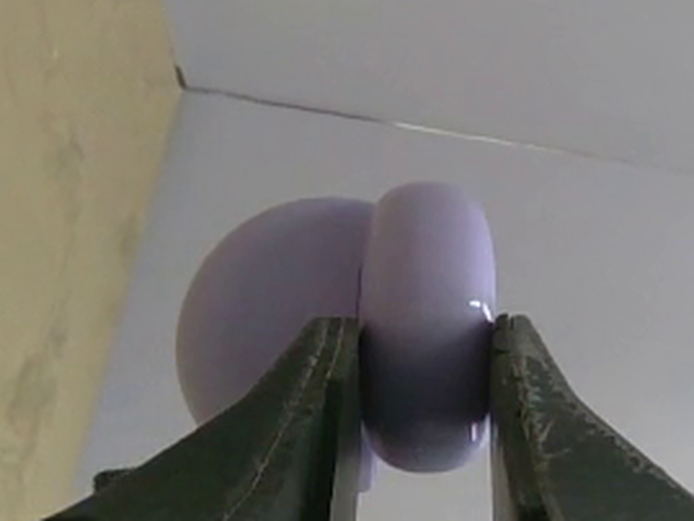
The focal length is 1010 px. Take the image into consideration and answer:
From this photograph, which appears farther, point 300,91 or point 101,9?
point 300,91

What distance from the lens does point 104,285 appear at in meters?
0.748

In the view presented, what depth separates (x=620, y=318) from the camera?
861 millimetres

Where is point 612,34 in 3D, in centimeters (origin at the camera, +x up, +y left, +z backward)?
(17.2, -20.3, -73.9)

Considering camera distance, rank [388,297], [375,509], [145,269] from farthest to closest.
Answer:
[145,269] > [375,509] > [388,297]

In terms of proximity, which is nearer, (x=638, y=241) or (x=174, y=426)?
(x=174, y=426)

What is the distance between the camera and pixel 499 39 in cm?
77.1

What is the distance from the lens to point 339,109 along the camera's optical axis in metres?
0.913

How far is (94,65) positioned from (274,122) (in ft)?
0.990

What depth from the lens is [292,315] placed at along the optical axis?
163 millimetres

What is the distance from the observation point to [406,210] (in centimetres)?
15.3

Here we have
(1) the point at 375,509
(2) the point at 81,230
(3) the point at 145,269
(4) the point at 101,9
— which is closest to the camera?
(4) the point at 101,9

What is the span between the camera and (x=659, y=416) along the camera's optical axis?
2.729 feet

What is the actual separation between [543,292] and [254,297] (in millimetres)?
726

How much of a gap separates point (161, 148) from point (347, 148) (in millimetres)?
166

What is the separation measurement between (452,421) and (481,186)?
77.1 cm

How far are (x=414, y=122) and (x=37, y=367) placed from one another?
16.47 inches

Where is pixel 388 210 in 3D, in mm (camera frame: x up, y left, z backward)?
(8, -7, -155)

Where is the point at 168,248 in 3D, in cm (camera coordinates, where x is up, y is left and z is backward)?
(1.1, 14.4, -85.7)

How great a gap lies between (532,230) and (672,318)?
145 mm

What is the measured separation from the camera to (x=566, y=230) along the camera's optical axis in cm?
89.0

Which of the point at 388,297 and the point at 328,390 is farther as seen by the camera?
the point at 388,297

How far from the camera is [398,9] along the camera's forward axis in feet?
2.481
